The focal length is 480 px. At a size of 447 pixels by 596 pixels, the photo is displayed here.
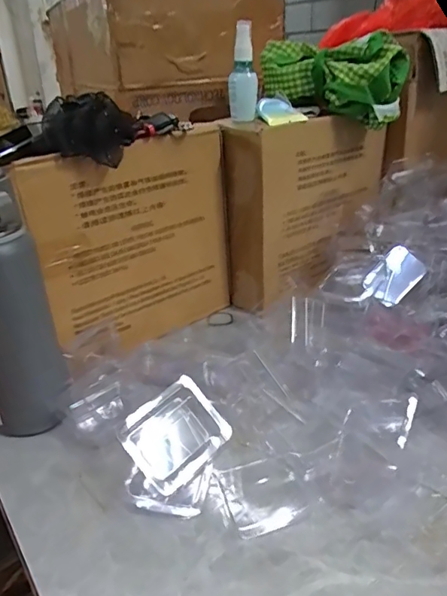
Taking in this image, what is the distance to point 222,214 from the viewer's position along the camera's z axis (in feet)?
2.266

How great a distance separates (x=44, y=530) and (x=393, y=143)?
0.712 m

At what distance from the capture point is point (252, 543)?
0.390m

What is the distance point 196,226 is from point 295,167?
15.8cm

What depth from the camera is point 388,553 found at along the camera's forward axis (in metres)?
0.379

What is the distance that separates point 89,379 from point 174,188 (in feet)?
0.874

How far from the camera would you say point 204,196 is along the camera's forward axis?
2.152ft

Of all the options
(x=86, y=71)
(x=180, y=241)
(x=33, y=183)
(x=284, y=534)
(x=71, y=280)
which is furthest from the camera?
(x=86, y=71)

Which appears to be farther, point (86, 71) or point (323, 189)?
point (86, 71)

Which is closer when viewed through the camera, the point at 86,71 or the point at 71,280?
the point at 71,280

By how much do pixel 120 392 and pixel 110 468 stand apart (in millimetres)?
99

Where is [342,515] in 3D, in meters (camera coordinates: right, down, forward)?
(0.103, 0.187, 0.409)

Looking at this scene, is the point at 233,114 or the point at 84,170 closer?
the point at 84,170

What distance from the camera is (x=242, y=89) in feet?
2.131

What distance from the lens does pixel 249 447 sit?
0.487 m

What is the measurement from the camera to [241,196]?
2.203 ft

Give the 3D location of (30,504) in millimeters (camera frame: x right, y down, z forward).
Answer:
(-178, 190, 438)

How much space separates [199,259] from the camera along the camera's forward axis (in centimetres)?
69.4

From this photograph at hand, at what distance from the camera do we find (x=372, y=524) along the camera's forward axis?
0.403 meters

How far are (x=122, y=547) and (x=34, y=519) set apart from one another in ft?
0.291

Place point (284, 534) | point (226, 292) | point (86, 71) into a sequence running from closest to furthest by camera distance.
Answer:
point (284, 534) < point (226, 292) < point (86, 71)

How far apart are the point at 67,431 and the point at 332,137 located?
52.6 centimetres

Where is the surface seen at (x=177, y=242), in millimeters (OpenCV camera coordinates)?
(-63, -77, 662)
